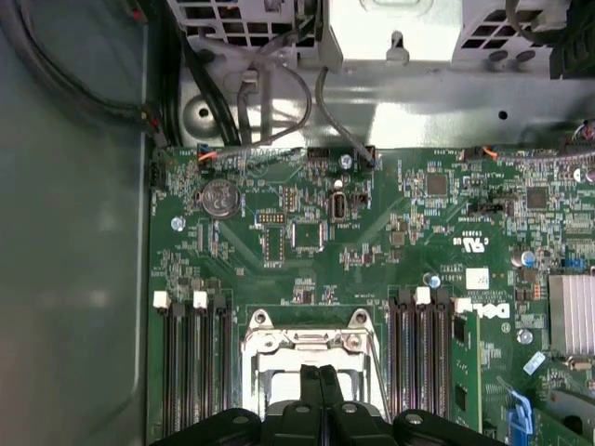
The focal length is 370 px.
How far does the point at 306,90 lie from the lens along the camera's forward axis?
0.19 metres

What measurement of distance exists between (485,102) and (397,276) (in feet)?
0.40

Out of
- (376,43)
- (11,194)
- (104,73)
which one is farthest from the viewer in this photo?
(104,73)

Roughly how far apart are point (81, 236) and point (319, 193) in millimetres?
119

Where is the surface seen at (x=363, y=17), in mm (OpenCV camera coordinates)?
(23, -75, 130)

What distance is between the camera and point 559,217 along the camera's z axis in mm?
209

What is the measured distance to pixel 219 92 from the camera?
8.89 inches

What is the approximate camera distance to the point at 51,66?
0.12 metres

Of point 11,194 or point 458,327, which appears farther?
point 458,327

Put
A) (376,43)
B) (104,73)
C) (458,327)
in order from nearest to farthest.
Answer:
(376,43)
(104,73)
(458,327)

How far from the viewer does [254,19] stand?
0.19 m

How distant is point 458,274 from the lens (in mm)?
207

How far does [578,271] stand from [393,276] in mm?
105

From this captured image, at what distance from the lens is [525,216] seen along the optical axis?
209 millimetres

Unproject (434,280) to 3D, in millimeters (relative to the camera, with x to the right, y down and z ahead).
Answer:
(74, 29, 199)

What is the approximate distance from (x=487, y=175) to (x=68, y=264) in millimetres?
213

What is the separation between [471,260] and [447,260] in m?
0.01

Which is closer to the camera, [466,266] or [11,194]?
[11,194]

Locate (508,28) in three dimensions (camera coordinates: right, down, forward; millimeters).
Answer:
(115, -109, 199)

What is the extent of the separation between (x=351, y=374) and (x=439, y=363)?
0.05 m

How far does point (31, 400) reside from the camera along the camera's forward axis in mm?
118

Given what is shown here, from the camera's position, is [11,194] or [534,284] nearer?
[11,194]

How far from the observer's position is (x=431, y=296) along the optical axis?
0.636ft
